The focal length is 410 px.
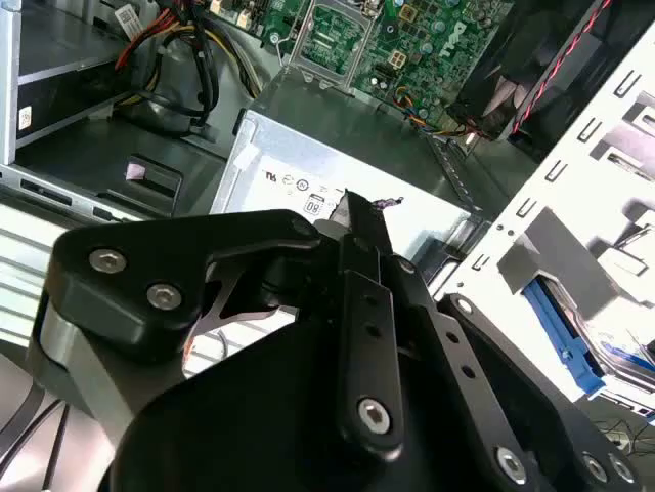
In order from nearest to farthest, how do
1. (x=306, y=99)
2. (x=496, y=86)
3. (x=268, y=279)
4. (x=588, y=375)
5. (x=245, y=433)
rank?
(x=245, y=433) → (x=268, y=279) → (x=496, y=86) → (x=306, y=99) → (x=588, y=375)

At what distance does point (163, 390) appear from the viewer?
0.224 ft

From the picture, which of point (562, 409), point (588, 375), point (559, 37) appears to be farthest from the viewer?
point (588, 375)

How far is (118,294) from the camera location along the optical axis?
0.224ft

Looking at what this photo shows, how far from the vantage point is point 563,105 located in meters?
0.188

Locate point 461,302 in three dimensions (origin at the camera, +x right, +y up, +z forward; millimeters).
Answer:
(40, -18, 120)

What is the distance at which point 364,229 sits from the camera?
13.8 cm

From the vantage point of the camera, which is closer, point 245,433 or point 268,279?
point 245,433

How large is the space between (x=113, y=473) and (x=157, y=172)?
19.4cm

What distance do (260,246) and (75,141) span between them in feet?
0.819

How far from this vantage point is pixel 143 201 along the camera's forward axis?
0.744 feet

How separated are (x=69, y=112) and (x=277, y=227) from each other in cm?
22.6

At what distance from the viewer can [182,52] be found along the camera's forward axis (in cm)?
31.6

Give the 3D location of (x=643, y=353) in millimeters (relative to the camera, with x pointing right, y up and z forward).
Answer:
(274, -95, 347)

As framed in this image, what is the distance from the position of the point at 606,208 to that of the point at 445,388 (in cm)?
39.1

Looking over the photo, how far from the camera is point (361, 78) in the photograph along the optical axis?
316 mm

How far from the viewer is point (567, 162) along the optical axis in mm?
189

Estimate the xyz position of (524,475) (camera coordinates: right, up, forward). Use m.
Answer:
(0.031, -0.036, 0.063)

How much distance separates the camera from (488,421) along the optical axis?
70 millimetres

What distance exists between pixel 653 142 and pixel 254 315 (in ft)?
1.297

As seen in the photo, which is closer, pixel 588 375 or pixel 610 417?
pixel 588 375

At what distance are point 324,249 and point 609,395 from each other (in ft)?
0.987

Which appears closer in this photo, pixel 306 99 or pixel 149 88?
pixel 306 99
